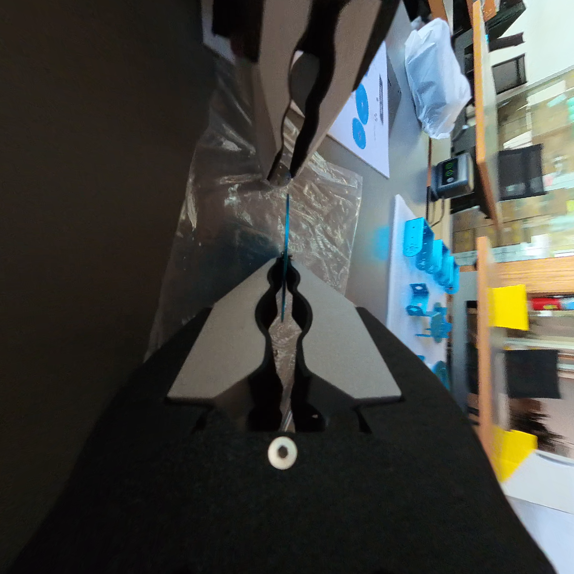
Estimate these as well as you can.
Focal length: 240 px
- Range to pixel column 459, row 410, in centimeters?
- 6.1 cm
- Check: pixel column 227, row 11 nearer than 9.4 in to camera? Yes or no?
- Yes
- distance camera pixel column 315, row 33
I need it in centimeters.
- 14.4 cm
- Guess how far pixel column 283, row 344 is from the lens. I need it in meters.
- 0.191 m
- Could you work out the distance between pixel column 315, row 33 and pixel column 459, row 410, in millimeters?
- 202 mm
